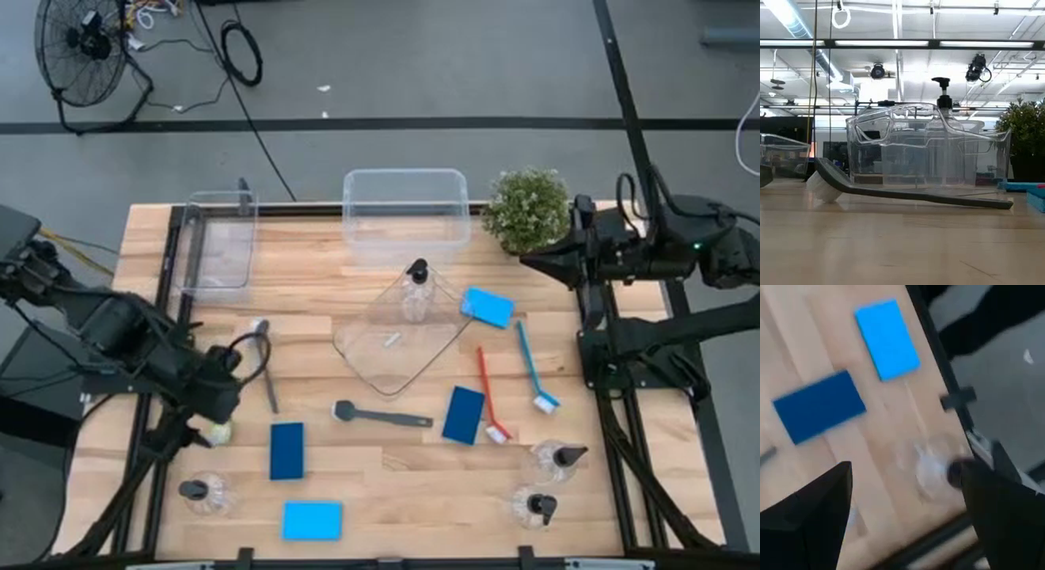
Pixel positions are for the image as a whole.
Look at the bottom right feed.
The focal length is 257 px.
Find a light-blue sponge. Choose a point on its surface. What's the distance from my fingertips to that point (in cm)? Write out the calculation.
Where the fingertips would meet: pixel (909, 474), depth ≈ 11.0 cm
Light-blue sponge: pixel (887, 339), depth ≈ 36.1 cm
Forward = object depth − fingertip depth = 36.1 − 11.0 = 25.1 cm
Right of the fingertips ≈ -0.7 cm
Down from the fingertips ≈ -14.7 cm
Distance = √(forward² + right² + down²) = √(25.1² + (-0.7)² + (-14.7)²) = 29.1 cm
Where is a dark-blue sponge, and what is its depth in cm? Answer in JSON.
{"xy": [820, 405], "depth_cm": 33.4}
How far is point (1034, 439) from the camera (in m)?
1.484
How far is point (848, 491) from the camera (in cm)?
9.8
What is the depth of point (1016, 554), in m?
0.070
